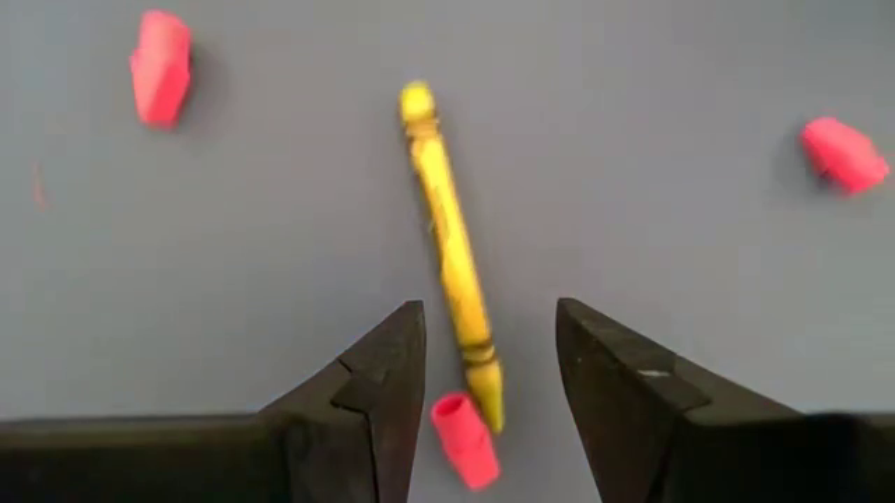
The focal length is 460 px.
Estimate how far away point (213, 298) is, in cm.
12.3
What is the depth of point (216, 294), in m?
0.12
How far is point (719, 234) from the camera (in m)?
0.15
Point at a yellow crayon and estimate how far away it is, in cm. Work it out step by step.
Pixel: (417, 102)
Edges: (410, 82), (498, 431)
Apparent size = sqrt((498 - 410)^2 + (431 - 82)^2) = 360 px
Actual size ≈ 10.2 cm
Depth = focal length * actual size / apparent size = 460 * 10.2 / 360 = 13.0 cm
